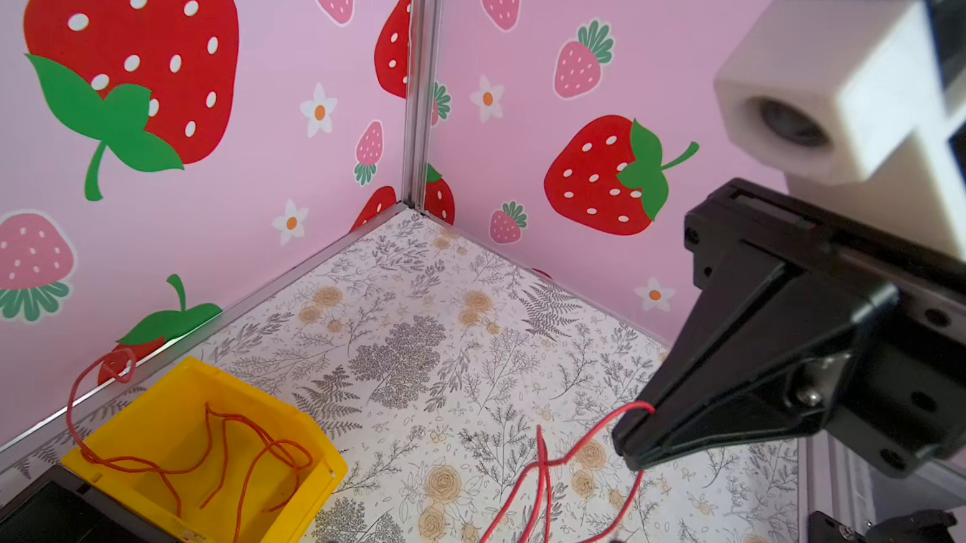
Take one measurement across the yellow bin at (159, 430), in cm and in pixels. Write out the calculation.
True size ≈ 18.4 cm
Edge pixels: (130, 403), (309, 524)
Size in the image = √((309 − 130)² + (524 − 403)²) = 216 px
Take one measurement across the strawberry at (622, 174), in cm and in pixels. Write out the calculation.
True size ≈ 16.5 cm
Edge pixels: (569, 142), (666, 201)
Size in the image = √((666 − 569)² + (201 − 142)²) = 114 px
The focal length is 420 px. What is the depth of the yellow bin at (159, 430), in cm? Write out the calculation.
Distance = focal length × true size ÷ size in the image = 420 × 18.4 ÷ 216 = 35.8 cm
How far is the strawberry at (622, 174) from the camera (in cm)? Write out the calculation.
Distance = focal length × true size ÷ size in the image = 420 × 16.5 ÷ 114 = 60.8 cm
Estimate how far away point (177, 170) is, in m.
0.444
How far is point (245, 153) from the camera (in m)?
0.502
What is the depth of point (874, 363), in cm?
14.1
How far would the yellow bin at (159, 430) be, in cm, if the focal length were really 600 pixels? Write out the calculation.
Distance = focal length × true size ÷ size in the image = 600 × 18.4 ÷ 216 = 51.1 cm
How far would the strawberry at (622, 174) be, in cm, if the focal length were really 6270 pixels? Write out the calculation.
Distance = focal length × true size ÷ size in the image = 6270 × 16.5 ÷ 114 = 907.5 cm
